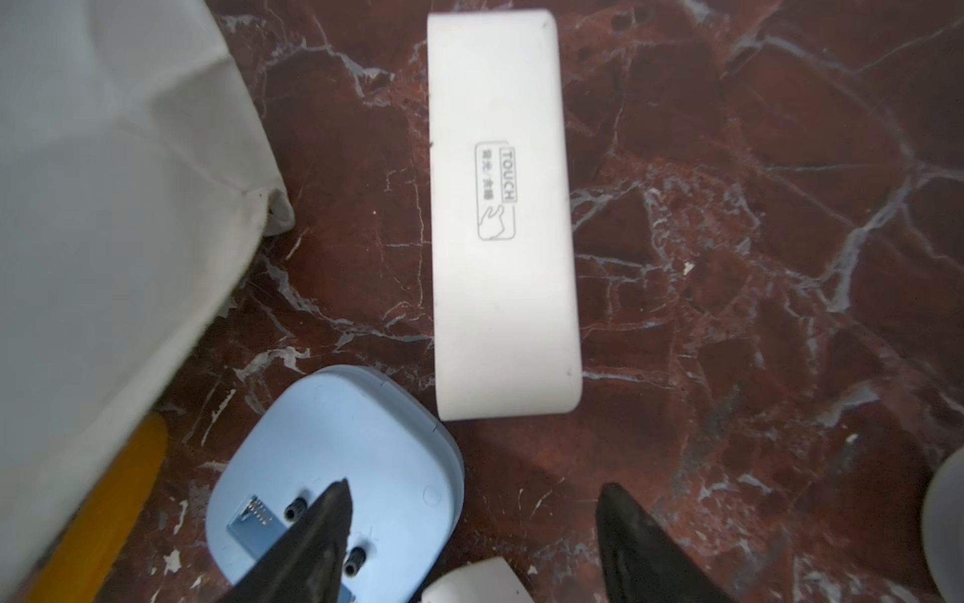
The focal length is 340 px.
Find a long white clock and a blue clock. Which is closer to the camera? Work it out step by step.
Long white clock: pixel (503, 218), depth ≈ 11.0 cm
Blue clock: pixel (335, 458), depth ≈ 13.5 cm
Depths: 11.0 < 13.5
Answer: long white clock
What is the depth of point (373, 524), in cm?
13.1
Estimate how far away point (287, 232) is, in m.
0.190
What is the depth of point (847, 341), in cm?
16.3
